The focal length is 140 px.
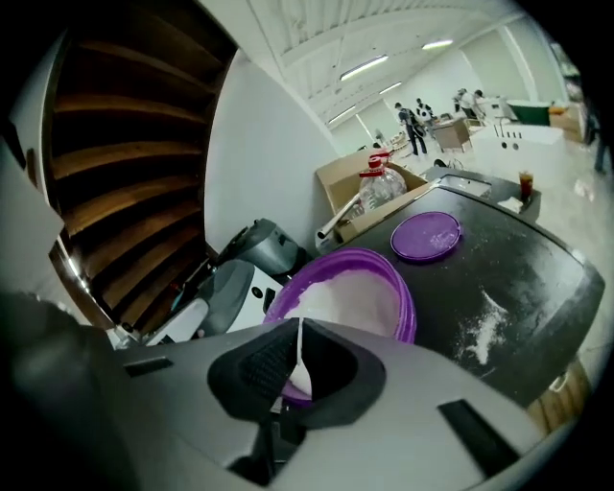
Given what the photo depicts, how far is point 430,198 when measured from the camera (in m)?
0.34

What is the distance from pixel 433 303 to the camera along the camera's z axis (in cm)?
18.4

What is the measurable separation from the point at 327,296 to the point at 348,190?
1041mm

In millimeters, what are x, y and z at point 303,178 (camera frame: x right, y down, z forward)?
(2, -642, 1246)

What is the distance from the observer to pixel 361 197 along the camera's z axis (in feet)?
2.43

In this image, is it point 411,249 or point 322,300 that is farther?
point 411,249

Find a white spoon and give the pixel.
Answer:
[299, 370]

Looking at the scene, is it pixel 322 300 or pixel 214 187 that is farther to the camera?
pixel 214 187

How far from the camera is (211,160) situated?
108.9 centimetres

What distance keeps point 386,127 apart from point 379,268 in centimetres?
661.3

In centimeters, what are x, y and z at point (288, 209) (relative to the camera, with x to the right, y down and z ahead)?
(-14.9, -38.8, 139.1)

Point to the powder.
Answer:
(341,301)

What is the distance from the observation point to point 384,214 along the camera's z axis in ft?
1.89

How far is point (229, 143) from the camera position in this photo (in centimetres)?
103.5

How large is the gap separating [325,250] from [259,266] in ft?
1.58

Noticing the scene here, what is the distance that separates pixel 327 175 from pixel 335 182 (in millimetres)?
111

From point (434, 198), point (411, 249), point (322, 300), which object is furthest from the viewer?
point (434, 198)

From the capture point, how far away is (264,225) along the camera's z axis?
1055mm

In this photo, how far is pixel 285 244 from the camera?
1131mm
